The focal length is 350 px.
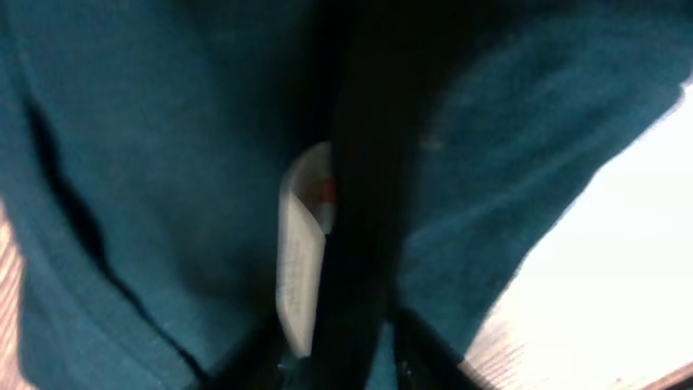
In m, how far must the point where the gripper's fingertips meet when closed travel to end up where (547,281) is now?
0.110

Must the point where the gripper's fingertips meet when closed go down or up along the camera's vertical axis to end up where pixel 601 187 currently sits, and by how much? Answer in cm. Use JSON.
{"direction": "up", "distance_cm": 3.7}

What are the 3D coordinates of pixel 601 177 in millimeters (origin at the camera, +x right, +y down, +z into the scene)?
(95, -7, 131)

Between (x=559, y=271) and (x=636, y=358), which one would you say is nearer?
(x=559, y=271)

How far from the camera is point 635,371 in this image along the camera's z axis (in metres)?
0.184

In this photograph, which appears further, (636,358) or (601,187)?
(636,358)

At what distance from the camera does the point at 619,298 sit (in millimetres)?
160

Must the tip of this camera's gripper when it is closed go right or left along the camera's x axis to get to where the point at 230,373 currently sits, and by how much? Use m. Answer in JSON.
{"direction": "left", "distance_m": 0.019}

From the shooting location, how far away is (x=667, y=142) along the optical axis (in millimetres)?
123

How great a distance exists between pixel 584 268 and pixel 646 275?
2.8 cm

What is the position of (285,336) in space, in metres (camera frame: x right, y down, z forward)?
(-0.014, 0.030, 0.076)

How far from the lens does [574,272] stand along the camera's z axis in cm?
15.4

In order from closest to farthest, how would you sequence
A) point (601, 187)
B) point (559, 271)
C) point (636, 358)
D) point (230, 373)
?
point (230, 373)
point (601, 187)
point (559, 271)
point (636, 358)

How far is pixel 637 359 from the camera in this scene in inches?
7.06

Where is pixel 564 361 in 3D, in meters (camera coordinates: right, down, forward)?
(0.114, 0.087, 0.183)

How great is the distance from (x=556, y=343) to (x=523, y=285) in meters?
0.047

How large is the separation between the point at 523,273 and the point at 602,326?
5.6 centimetres

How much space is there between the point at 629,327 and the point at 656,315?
0.041 feet

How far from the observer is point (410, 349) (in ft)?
0.224

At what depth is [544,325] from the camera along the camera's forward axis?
0.561ft

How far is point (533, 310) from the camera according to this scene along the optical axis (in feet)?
0.545

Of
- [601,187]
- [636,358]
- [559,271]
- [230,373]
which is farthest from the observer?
[636,358]

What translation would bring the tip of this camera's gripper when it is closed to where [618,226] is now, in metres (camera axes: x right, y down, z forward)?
(0.111, -0.021, 0.046)

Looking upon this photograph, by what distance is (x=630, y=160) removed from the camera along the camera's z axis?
127mm

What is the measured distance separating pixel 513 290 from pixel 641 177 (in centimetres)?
6.8
